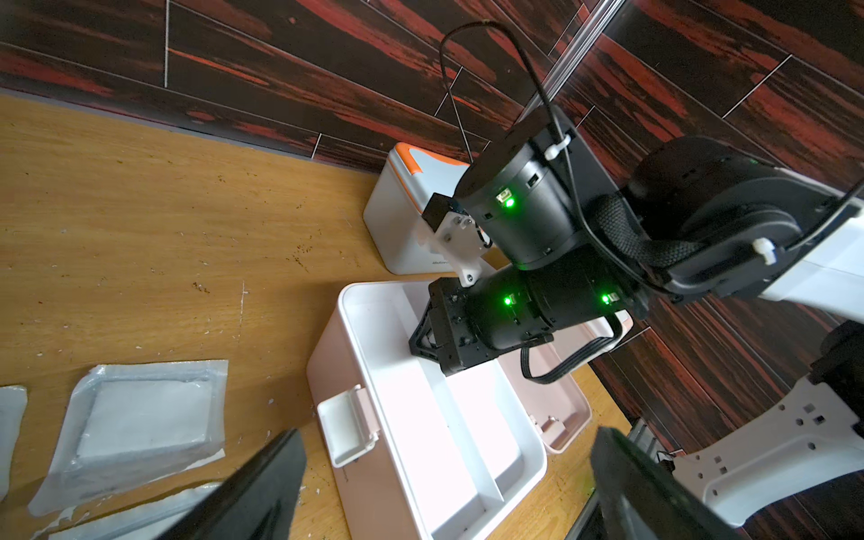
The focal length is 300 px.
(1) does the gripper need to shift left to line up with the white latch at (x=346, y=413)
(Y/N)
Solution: Y
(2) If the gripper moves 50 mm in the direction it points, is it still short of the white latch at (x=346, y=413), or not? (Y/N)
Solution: Y
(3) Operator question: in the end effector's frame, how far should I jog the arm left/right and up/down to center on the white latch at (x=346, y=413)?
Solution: 71 mm to the left, then 99 mm down
